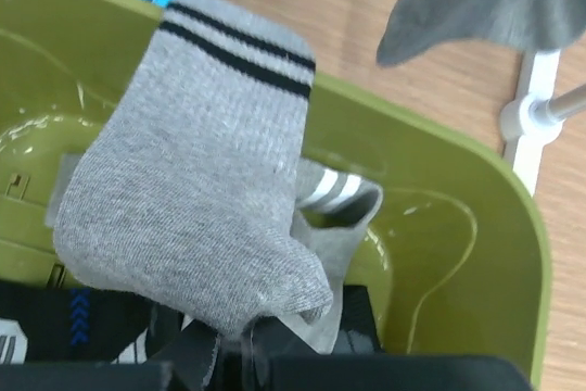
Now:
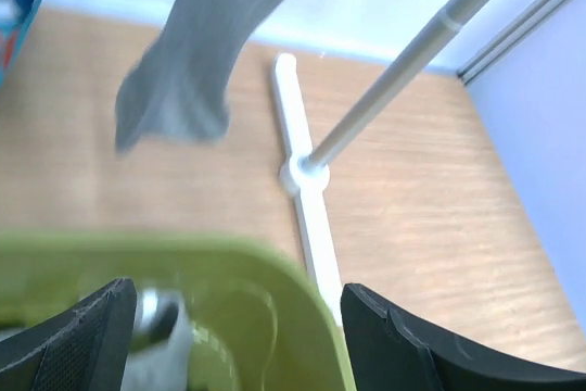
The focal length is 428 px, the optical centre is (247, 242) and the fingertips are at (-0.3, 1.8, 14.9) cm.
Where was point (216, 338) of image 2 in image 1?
[383, 249]
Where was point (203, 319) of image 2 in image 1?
[376, 227]
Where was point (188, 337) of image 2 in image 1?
[363, 233]
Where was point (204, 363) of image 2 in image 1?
[364, 266]
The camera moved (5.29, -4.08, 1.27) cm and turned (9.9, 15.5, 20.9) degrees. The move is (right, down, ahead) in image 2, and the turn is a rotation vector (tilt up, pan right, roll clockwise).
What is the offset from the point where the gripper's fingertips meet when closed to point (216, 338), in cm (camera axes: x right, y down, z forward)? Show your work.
Same point in image 1: (383, 249)
Lens distortion: small
With the camera's turn undone = (383, 249) rotated by (-9.9, -15.5, -20.9) degrees = (273, 294)
Parallax in x = 273 - 216 = 57 px
Pixels from centre = 273 - 247 = 26 px
Depth = (focal length * move right - pixels from centre * move ahead) / parallax = (428 * 5.29 - 26 * 1.27) / 57 = (2264.12 - 33.02) / 57 = 2231.1 / 57 = 39.1 cm
Right of the camera = (x - centre x) * depth / focal length = (216 - 247) * 39.1 / 428 = -2.8 cm
Down from the camera = (y - centre y) * depth / focal length = (338 - 242) * 39.1 / 428 = 8.8 cm
From the fingertips = (right, down, depth) - fingertips = (-2.8, 8.8, 39.1) - (-0.3, 1.8, 14.9) = (-2.5, 7.0, 24.2) cm
Between the fingers? no
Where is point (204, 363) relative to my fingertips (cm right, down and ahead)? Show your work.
Same point in image 1: (364, 266)
Lens distortion: small
With the camera's turn undone = (364, 266) rotated by (-9.9, -15.5, -20.9) degrees = (263, 316)
Parallax in x = 263 - 204 = 59 px
Pixels from centre = 263 - 247 = 16 px
Depth = (focal length * move right - pixels from centre * move ahead) / parallax = (428 * 5.29 - 16 * 1.27) / 59 = (2264.12 - 20.32) / 59 = 2243.8 / 59 = 38.0 cm
Right of the camera = (x - centre x) * depth / focal length = (204 - 247) * 38.0 / 428 = -3.8 cm
Down from the camera = (y - centre y) * depth / focal length = (363 - 242) * 38.0 / 428 = 10.7 cm
From the fingertips = (right, down, depth) - fingertips = (-3.8, 10.7, 38.0) - (-0.3, 1.8, 14.9) = (-3.5, 8.9, 23.1) cm
Between the fingers? no
